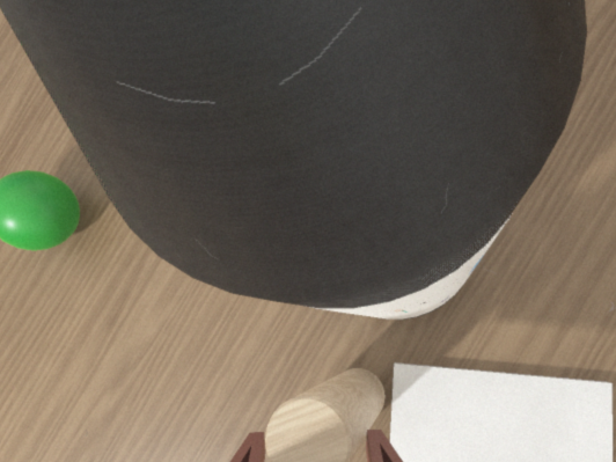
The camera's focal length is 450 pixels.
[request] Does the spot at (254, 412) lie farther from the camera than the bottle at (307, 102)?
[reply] yes
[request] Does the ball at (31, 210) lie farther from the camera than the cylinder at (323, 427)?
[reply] yes
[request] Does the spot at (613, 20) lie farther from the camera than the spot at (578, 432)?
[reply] yes
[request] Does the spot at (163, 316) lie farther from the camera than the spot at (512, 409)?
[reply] yes
